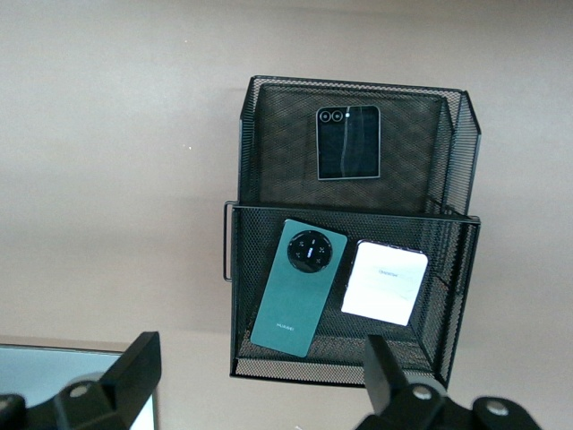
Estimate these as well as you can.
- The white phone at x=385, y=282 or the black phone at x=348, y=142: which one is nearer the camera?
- The white phone
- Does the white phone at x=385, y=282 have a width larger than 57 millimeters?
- Yep
